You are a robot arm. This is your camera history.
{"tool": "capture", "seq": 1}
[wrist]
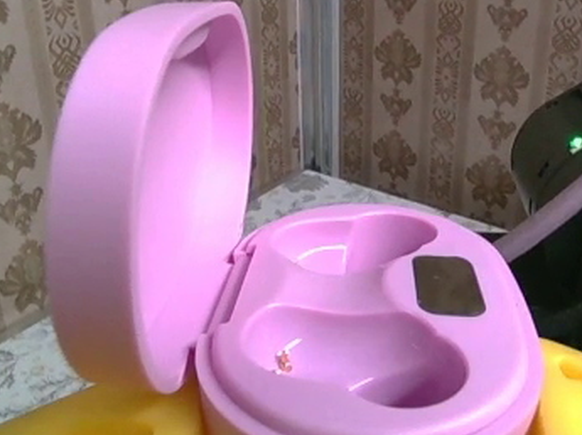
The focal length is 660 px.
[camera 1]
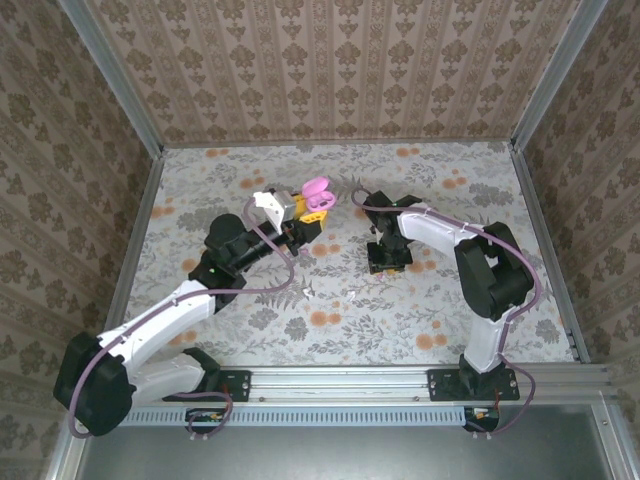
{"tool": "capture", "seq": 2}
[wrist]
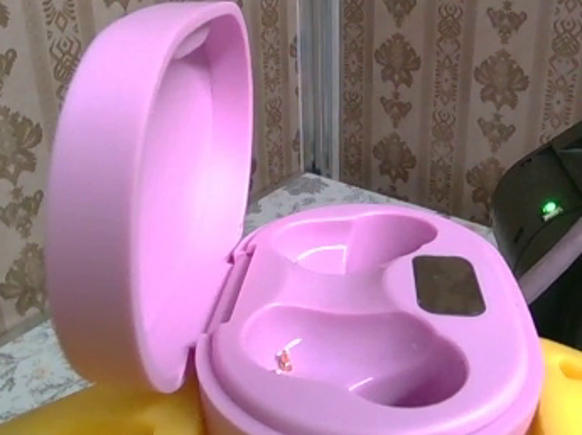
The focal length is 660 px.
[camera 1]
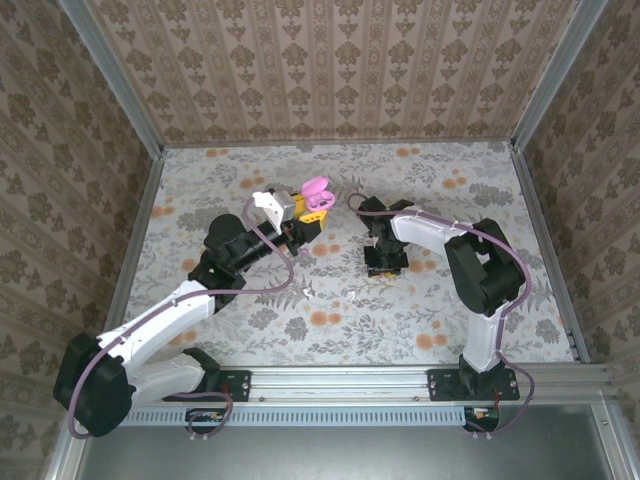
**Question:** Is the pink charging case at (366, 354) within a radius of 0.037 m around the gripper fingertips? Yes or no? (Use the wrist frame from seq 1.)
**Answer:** yes

